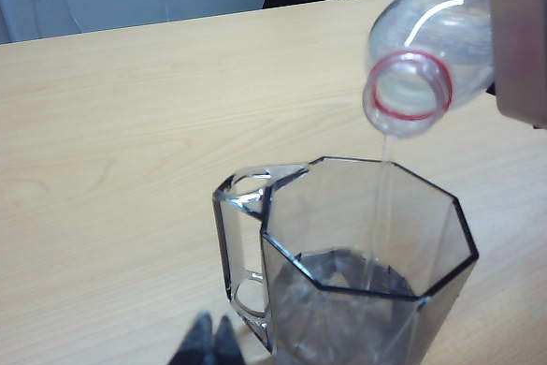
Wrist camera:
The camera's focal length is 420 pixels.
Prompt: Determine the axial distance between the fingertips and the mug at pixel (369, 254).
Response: Something like 10.4 cm.

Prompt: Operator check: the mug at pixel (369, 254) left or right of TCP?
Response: Right, no doubt.

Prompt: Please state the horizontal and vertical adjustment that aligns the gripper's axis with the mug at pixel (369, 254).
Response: It's 6.7 cm right and 6.9 cm down.

